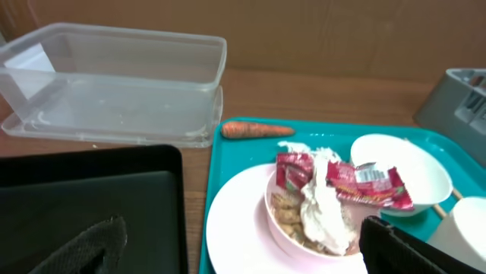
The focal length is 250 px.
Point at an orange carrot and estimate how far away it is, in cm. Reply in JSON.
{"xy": [235, 129], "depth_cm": 38.0}
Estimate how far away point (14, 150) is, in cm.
34.2
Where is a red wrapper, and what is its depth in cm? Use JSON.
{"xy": [367, 185], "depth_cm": 26.8}
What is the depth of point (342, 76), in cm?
61.9
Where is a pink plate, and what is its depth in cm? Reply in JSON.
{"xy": [245, 252], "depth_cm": 25.3}
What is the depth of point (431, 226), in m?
0.302
